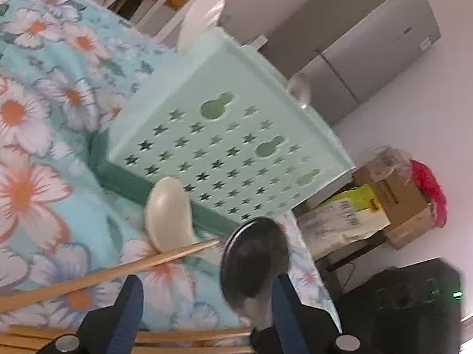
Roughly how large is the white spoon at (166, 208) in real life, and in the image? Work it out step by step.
Physical size: about 5.3 cm
Opposite edges: (160, 179), (175, 249)
Size in pixels = sqrt((175 - 160)^2 + (249 - 179)^2) = 72 px
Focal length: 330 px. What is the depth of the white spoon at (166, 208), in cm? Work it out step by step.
Distance = focal length * physical size / size in pixels = 330 * 5.3 / 72 = 24.3 cm
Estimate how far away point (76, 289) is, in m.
0.17
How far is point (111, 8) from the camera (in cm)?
138.8
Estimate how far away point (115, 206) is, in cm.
22.9
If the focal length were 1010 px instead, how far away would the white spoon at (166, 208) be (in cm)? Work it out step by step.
Distance = focal length * physical size / size in pixels = 1010 * 5.3 / 72 = 74.3 cm
